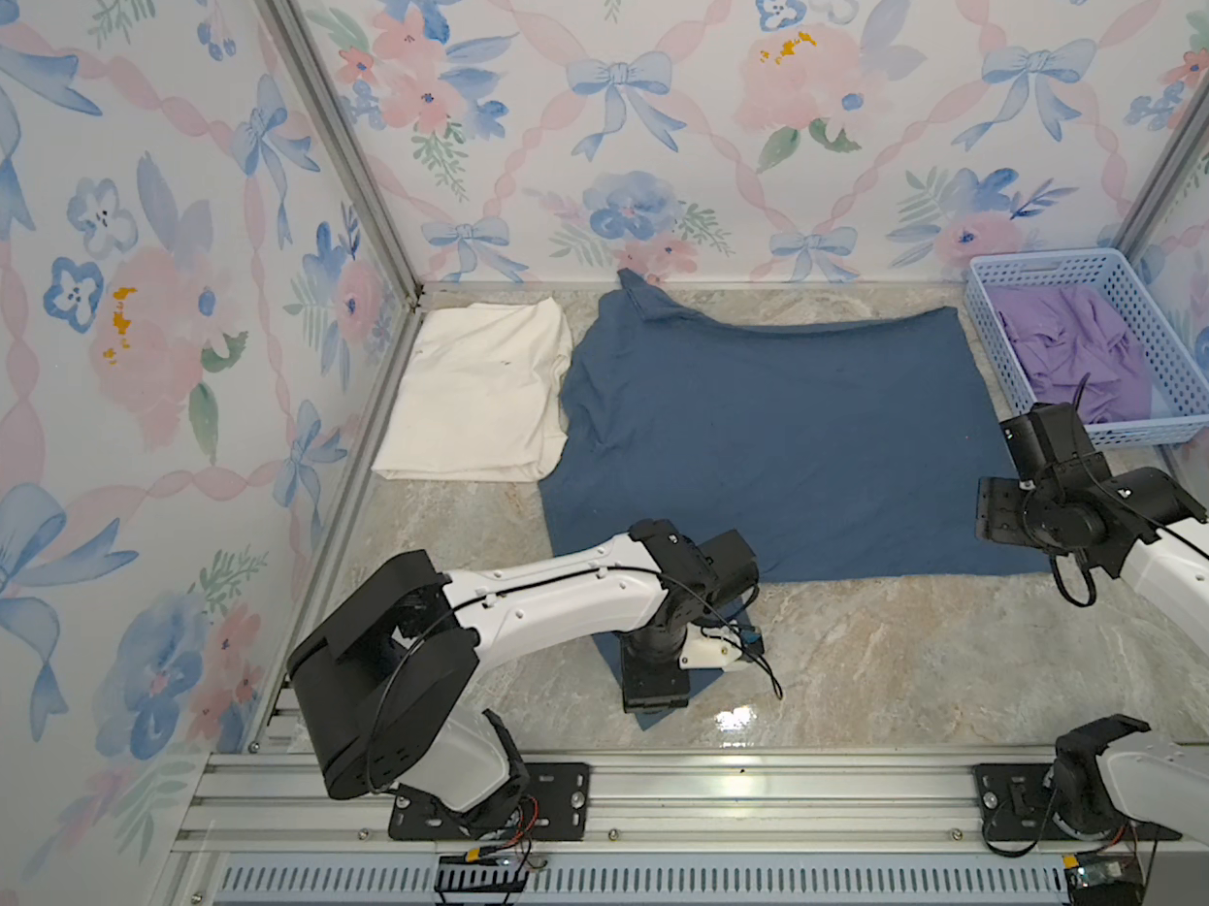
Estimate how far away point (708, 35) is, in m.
0.940
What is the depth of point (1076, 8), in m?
0.909
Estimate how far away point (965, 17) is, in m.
0.920
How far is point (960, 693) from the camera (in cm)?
83.3
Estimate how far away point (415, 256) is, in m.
1.229
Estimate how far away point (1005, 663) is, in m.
0.850
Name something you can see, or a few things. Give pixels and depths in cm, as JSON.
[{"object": "purple t-shirt in basket", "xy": [1063, 339], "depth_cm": 113.1}]
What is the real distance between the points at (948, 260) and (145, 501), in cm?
111.9
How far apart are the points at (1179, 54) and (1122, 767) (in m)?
0.863
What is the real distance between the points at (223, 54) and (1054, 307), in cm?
116.9
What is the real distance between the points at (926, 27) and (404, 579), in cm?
87.4
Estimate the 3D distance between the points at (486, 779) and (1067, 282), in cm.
109.5
